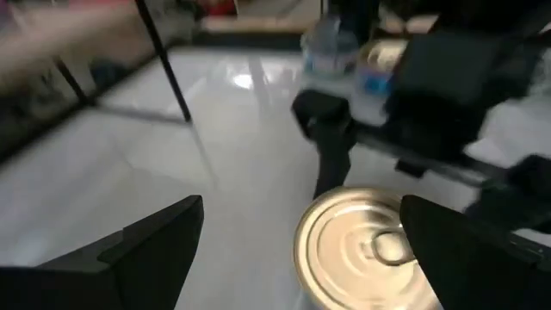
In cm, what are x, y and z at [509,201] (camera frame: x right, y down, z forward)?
(12.1, 2.3, 14.4)

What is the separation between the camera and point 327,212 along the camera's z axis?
0.171 metres

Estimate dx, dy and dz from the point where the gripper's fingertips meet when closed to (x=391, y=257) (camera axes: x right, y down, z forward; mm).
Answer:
(52, 36, 43)

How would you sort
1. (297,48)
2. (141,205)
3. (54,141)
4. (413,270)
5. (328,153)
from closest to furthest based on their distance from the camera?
(413,270), (328,153), (141,205), (54,141), (297,48)

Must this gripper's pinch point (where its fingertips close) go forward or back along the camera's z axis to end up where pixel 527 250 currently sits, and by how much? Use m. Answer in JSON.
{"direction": "back", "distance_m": 0.047}

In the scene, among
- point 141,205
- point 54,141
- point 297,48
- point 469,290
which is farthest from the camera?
point 297,48

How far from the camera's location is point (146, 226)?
0.076 metres

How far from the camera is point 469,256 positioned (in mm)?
73

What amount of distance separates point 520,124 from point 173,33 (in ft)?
2.076

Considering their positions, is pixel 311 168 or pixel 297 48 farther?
pixel 297 48

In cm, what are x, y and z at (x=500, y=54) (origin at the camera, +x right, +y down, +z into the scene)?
(9.6, -4.4, 11.9)

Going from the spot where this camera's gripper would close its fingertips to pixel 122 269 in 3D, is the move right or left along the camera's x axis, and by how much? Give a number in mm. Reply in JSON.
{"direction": "left", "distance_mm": 44}

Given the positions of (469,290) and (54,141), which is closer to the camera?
(469,290)

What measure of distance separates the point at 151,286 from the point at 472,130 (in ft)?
0.596

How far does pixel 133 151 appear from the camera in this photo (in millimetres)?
338

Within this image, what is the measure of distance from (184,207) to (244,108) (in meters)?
0.297

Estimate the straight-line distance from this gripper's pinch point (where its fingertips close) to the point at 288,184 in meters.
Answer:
0.160

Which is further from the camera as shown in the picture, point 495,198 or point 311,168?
point 311,168

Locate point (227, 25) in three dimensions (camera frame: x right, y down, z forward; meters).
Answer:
(-0.112, -0.294, 0.617)

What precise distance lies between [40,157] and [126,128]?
109 mm

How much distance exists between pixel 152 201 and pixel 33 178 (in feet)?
0.563

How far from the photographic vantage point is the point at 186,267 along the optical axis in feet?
0.301

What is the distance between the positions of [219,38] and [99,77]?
233 mm

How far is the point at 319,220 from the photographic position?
0.555ft

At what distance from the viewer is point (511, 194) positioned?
143 millimetres

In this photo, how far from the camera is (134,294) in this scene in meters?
0.064

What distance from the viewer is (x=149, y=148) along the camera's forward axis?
34.0 centimetres
